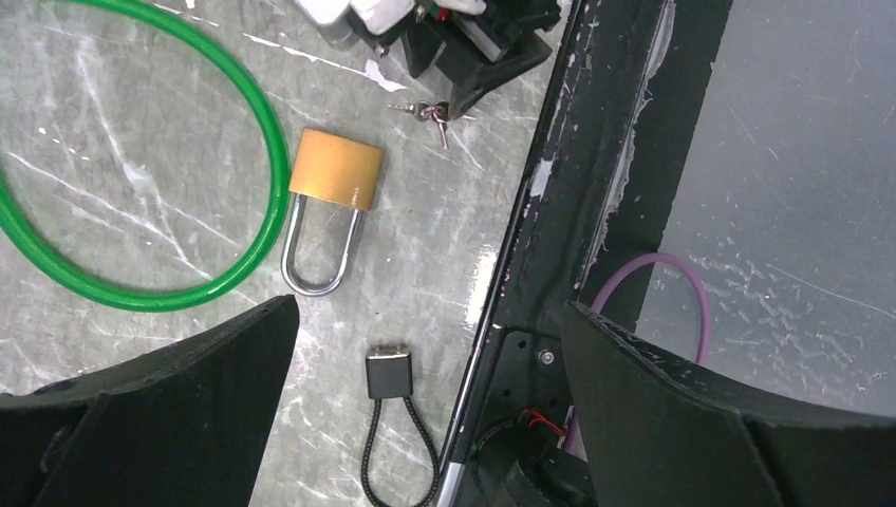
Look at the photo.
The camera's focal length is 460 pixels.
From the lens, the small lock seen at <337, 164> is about 0.31 meters away.
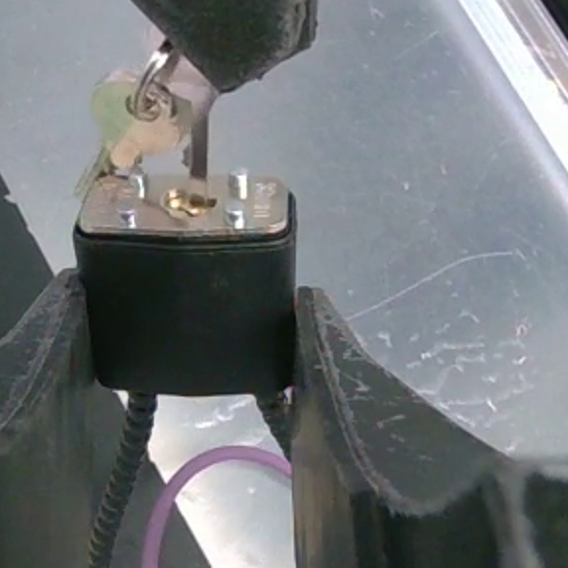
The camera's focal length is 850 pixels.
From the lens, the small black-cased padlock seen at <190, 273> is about 0.12 meters away.
